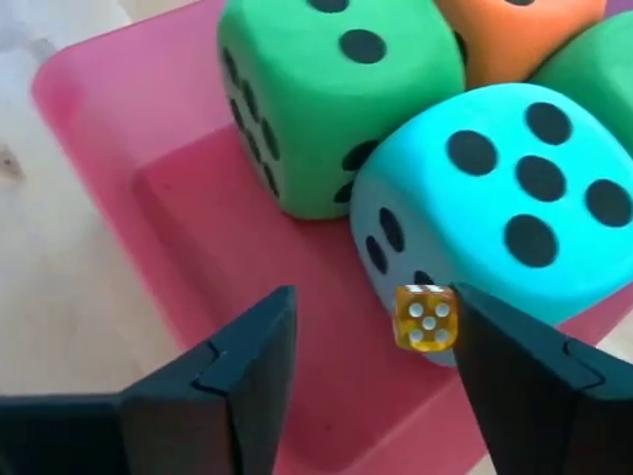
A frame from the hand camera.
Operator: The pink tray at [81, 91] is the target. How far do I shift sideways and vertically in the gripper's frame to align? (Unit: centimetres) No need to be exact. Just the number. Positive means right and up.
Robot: (-11, +5)
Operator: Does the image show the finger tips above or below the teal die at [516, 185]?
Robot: below
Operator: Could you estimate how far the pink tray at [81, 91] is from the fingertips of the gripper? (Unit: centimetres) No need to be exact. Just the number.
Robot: 14
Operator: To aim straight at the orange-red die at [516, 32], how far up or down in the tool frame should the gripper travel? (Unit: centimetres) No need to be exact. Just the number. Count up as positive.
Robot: +7
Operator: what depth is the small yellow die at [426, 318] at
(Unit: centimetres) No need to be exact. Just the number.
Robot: 10
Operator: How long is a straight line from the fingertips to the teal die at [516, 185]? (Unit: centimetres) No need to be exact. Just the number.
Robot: 6
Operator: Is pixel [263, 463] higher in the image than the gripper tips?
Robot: nope
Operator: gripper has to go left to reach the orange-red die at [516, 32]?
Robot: nope
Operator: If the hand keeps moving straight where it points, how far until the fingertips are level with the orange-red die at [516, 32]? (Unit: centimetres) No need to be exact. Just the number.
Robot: 9
